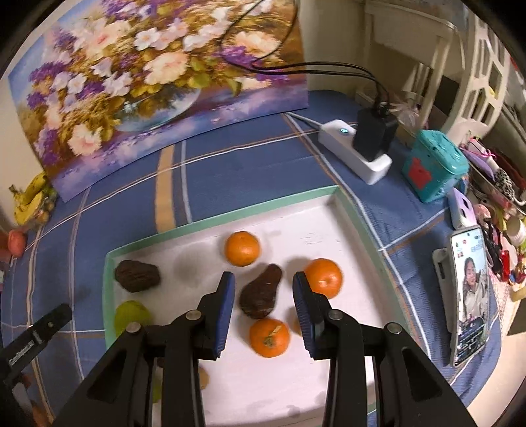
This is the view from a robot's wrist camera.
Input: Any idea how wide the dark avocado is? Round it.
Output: 3 centimeters
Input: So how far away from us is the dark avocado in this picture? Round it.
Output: 16 centimeters
